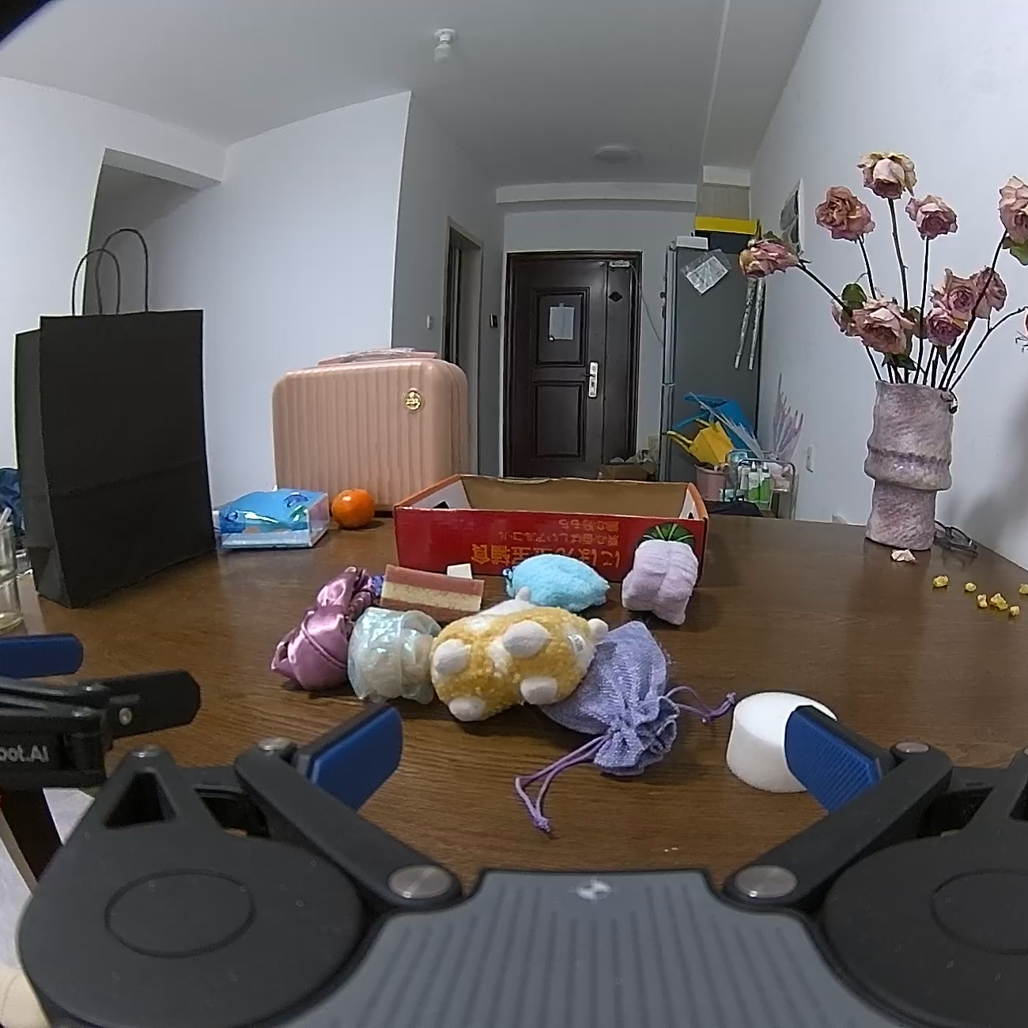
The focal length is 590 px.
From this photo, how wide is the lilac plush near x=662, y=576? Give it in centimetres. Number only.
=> 5.3
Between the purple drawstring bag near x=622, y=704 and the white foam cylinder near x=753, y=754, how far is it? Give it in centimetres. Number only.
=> 7.4
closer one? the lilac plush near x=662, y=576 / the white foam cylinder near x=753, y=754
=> white foam cylinder
